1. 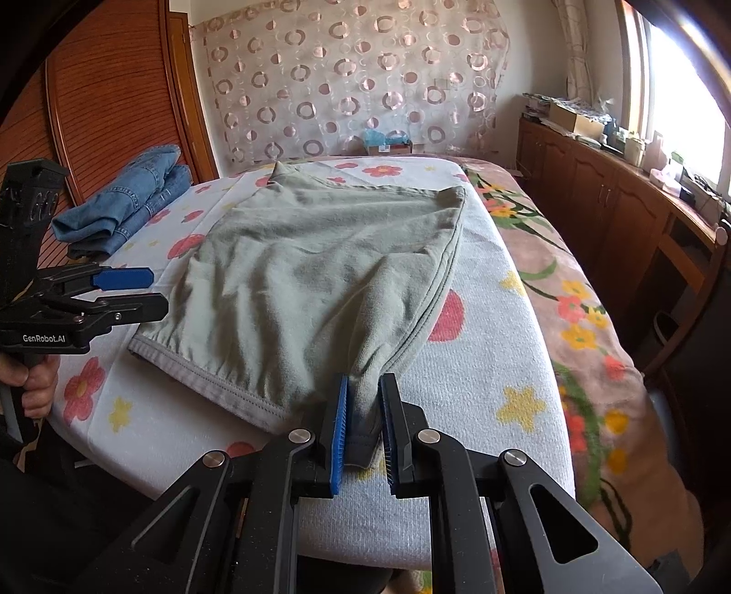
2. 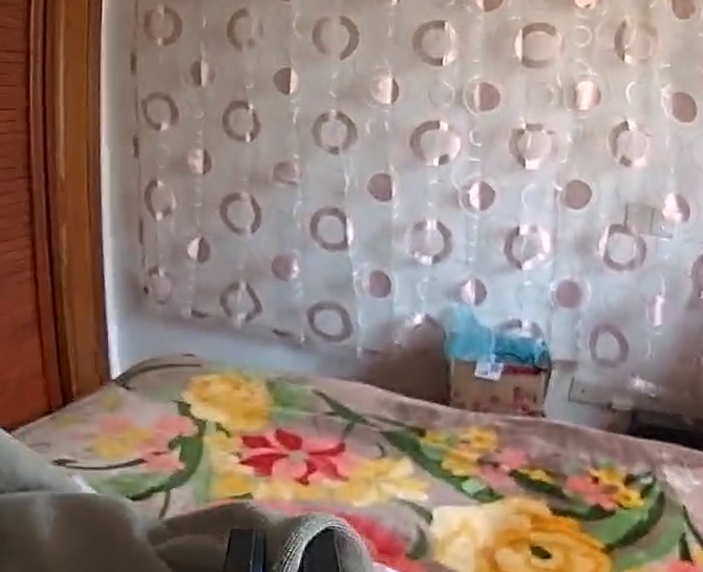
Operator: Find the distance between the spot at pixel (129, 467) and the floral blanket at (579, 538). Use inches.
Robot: 32.9
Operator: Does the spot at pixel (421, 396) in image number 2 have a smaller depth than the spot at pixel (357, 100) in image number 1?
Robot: No.
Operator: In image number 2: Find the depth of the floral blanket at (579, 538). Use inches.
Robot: 40.9
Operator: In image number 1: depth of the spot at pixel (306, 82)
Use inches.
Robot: 59.1
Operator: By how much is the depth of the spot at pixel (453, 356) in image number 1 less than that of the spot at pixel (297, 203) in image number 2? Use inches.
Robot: 81.1
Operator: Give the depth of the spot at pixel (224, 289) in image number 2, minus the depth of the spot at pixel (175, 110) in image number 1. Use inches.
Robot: 58.1
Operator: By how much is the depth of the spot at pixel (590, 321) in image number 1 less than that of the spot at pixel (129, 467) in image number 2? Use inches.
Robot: 26.5
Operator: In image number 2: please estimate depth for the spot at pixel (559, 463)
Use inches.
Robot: 51.0
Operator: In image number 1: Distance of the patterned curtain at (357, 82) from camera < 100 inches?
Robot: Yes.
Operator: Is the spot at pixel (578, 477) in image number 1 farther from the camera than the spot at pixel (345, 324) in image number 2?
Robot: No.
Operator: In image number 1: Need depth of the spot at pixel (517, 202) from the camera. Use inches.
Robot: 34.4
